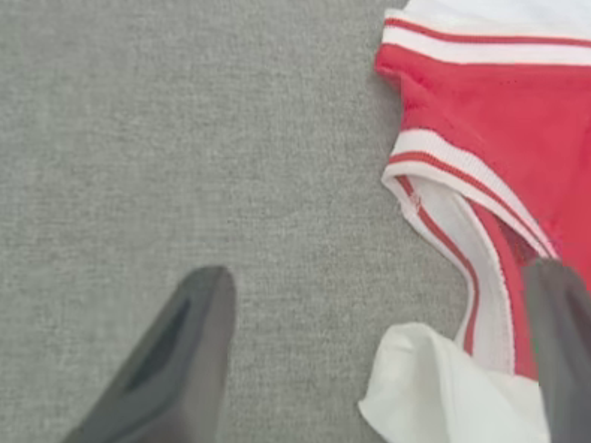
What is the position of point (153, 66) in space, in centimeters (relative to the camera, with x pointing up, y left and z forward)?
(5.7, 5.1, 28.1)

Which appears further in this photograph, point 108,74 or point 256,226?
point 108,74

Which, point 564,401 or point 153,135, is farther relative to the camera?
point 153,135

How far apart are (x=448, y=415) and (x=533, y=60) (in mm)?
157

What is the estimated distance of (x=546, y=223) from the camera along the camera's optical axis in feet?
0.801

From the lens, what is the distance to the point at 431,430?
204 millimetres

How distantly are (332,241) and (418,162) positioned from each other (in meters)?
0.039

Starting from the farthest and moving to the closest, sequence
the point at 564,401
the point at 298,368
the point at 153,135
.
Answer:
the point at 153,135 → the point at 298,368 → the point at 564,401

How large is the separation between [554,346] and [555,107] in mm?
210

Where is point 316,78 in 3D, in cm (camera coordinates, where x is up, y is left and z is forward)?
(5.5, -0.8, 28.3)

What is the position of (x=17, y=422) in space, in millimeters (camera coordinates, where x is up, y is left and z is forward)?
(-54, 74, 211)

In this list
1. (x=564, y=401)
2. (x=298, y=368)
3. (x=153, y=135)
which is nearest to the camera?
(x=564, y=401)

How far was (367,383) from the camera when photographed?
219 mm

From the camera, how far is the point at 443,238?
0.245 m

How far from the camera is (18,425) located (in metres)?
0.210

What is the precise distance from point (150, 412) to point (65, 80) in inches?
8.36

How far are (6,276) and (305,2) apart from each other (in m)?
0.158

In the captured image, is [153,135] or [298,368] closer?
[298,368]

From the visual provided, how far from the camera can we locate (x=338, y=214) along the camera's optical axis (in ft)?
0.819

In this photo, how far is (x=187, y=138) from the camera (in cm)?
26.3

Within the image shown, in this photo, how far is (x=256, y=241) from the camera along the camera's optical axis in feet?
0.795

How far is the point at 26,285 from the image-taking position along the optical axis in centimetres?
23.2

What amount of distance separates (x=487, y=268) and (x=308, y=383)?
2.81 inches
